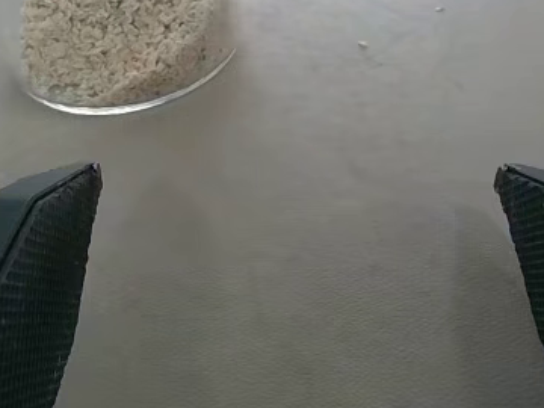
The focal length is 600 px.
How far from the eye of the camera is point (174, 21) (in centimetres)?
13.7

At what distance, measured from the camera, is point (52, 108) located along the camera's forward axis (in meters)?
0.145

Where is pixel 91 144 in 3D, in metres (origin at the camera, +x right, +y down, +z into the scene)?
(-0.042, -0.014, 0.138)

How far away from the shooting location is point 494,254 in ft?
0.359

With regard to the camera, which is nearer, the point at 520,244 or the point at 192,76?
the point at 520,244

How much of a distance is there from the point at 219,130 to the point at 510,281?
67mm

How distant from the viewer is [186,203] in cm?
12.2

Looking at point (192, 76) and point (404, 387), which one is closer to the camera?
point (404, 387)

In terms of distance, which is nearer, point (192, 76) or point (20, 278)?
point (20, 278)

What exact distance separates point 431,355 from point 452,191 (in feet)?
0.112

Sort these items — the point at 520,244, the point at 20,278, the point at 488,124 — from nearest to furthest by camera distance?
1. the point at 20,278
2. the point at 520,244
3. the point at 488,124

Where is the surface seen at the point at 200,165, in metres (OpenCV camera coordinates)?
(-0.015, -0.008, 0.130)

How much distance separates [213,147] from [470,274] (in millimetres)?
59

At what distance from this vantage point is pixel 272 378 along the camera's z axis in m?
0.099

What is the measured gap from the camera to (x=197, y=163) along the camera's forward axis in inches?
5.13

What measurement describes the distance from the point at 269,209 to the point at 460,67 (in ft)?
0.197

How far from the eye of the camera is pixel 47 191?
80 millimetres

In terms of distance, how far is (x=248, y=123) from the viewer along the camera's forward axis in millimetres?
138

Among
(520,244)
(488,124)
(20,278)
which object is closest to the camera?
(20,278)

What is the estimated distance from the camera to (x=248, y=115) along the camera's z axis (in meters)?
0.139

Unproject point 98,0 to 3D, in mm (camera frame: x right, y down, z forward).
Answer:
(-40, -47, 135)

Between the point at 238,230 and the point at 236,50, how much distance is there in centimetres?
6.0

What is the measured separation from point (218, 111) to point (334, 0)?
0.052 meters
